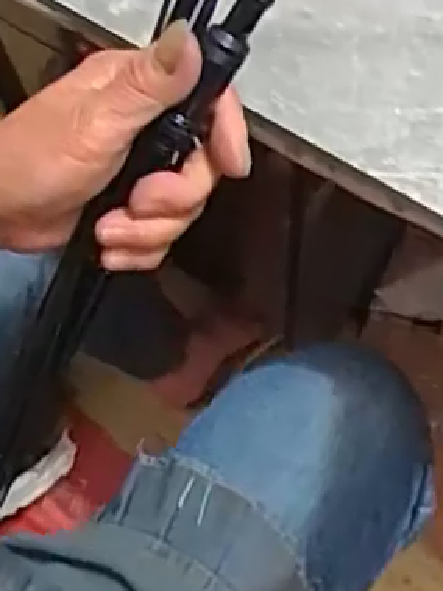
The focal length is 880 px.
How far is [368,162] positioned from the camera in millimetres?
400

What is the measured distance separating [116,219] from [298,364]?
0.227 metres

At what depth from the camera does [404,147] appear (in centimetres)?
40.5

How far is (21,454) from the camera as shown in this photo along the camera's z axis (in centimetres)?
109.7

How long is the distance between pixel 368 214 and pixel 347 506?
0.451m

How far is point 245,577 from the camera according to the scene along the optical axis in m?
0.474

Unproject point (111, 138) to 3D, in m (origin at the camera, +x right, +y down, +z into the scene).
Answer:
(-0.042, -0.061, 0.336)

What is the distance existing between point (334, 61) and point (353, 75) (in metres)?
0.013

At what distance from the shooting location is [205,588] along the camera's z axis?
0.469 m

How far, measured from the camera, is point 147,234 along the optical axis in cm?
36.7

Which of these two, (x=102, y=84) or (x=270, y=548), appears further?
(x=270, y=548)

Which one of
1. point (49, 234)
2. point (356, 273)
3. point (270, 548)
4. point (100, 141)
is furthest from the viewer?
point (356, 273)

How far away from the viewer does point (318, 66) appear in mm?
425

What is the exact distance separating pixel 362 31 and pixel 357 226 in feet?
1.617

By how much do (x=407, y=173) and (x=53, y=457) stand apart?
0.728m

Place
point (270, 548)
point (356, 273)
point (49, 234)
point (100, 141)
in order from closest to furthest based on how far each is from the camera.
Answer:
1. point (100, 141)
2. point (49, 234)
3. point (270, 548)
4. point (356, 273)

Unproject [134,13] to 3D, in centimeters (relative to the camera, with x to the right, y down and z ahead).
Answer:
(-4.5, -14.6, 44.7)

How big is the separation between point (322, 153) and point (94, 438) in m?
0.773

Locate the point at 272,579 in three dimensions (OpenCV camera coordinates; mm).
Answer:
(27, 147, 473)

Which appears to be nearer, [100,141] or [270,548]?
[100,141]

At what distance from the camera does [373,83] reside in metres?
0.419

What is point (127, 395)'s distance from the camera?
1.113 m

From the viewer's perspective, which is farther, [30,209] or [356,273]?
[356,273]
